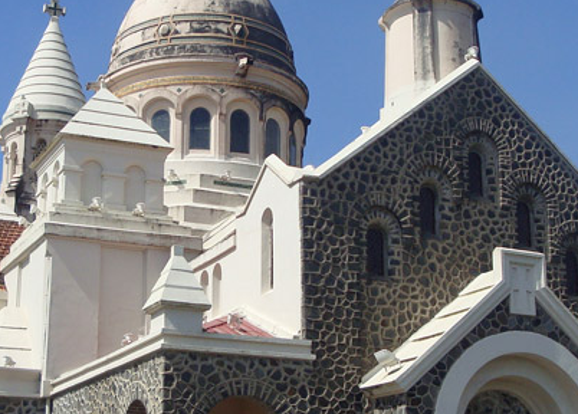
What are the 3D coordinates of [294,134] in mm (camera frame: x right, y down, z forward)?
(140, -2067, 34058)

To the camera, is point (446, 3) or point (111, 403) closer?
point (111, 403)

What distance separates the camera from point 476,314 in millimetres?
20257

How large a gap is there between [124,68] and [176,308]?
1550 centimetres

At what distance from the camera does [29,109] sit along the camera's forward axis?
37562 millimetres

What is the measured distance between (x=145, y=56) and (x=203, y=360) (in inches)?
611

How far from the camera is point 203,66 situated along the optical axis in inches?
1279

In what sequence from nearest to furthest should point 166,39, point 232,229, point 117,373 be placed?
1. point 117,373
2. point 232,229
3. point 166,39

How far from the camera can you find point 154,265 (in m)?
26.0

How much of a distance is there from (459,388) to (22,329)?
10002 mm

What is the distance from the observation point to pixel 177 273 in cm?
1945

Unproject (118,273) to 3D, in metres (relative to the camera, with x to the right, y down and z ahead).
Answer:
(-3.67, 1.44, 25.65)

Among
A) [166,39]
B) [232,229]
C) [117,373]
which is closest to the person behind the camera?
[117,373]

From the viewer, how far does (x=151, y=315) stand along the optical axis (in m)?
19.7

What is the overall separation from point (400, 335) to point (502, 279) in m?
2.24

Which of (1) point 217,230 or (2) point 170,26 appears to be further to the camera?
(2) point 170,26

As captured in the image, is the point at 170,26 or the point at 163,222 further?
the point at 170,26

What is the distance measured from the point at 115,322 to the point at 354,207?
21.5ft

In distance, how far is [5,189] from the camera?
3762cm

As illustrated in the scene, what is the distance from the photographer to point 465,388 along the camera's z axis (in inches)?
783

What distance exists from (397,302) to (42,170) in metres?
10.7

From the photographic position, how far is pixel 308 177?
2117 centimetres

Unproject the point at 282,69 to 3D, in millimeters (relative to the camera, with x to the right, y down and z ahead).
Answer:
(-186, -3871, 33729)
